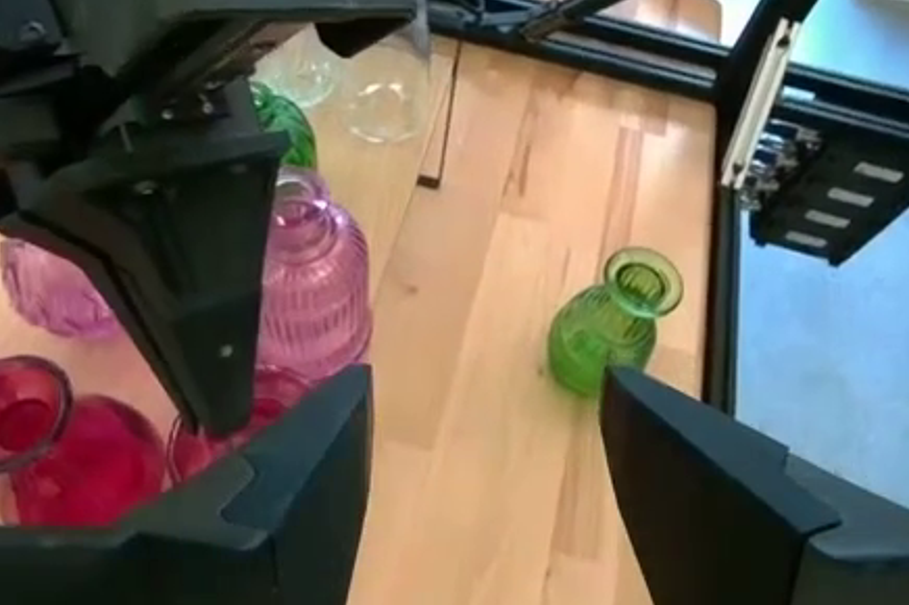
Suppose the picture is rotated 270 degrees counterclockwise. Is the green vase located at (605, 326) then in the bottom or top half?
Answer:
bottom
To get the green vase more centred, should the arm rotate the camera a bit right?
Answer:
yes
